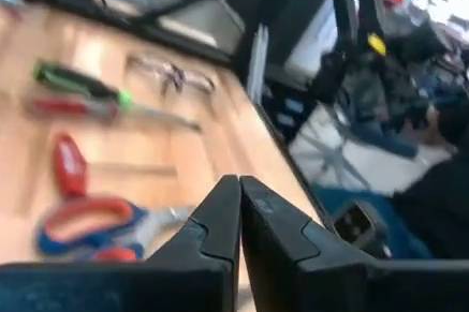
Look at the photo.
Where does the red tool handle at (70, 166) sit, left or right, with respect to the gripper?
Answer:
left
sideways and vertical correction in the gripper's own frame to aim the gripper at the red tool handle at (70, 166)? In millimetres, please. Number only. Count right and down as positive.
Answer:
-127, 75
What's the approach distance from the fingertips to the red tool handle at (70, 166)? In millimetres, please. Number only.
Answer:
167
